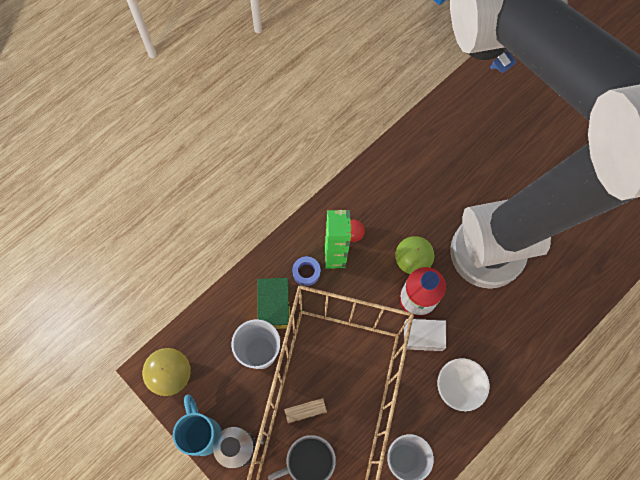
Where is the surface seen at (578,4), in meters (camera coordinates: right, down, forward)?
(0.566, -0.516, 1.500)

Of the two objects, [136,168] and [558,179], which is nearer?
[558,179]

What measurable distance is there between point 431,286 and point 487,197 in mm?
298

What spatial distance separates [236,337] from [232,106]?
4.362 ft

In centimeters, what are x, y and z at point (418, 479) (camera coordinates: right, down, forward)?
(15.9, 38.8, 110.8)

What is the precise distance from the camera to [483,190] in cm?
136.1

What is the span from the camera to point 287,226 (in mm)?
1332

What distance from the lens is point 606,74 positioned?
70.4cm

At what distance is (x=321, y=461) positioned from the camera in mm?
1195

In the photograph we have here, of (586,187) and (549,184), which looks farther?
(549,184)

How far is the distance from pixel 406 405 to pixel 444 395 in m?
0.070

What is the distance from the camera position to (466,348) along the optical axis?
4.145 ft

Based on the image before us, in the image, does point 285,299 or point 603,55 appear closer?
point 603,55

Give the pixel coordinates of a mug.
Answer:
(308,460)

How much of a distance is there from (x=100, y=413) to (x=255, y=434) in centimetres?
97.6

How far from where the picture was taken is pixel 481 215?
1.153m

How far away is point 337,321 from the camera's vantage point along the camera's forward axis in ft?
4.165

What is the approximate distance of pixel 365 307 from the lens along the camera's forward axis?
1284mm
